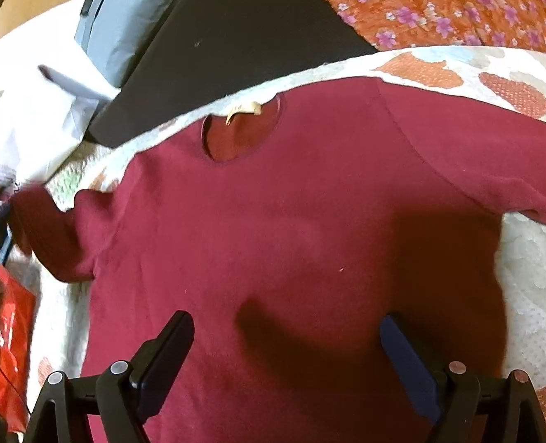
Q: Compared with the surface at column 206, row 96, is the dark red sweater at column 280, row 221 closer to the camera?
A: Yes
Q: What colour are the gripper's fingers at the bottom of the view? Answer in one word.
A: Black
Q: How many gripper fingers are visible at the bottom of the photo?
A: Two fingers
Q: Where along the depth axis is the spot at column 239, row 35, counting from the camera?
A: 306 mm
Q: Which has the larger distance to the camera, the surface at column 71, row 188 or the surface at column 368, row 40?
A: The surface at column 71, row 188
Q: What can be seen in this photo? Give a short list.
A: A long-sleeved top, patterned fabric, a dark flat object, gripper fingers
